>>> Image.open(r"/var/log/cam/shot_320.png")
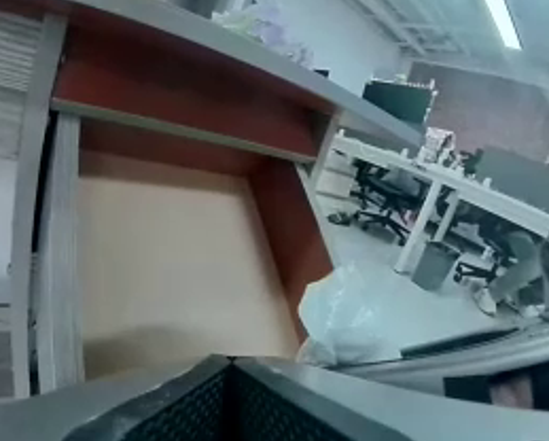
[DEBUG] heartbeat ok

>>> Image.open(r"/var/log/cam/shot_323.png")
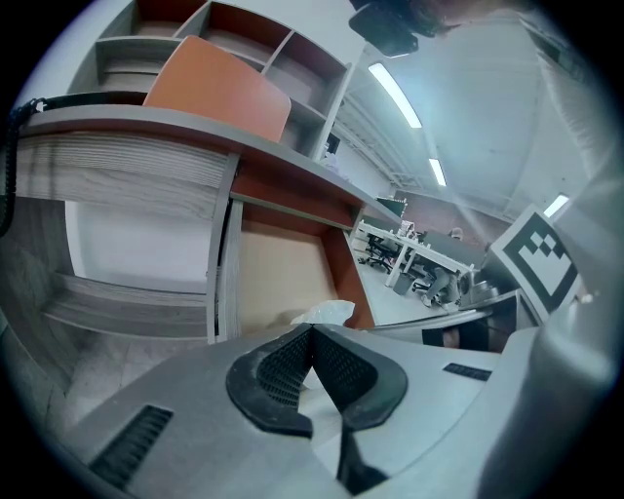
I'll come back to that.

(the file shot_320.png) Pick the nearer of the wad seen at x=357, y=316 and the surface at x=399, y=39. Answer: the wad seen at x=357, y=316
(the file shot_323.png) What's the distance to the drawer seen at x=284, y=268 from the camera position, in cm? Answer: around 22 cm
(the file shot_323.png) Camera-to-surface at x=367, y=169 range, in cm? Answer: around 390 cm
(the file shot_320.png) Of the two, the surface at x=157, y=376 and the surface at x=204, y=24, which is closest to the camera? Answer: the surface at x=157, y=376
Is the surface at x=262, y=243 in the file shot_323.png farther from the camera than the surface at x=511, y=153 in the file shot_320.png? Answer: no
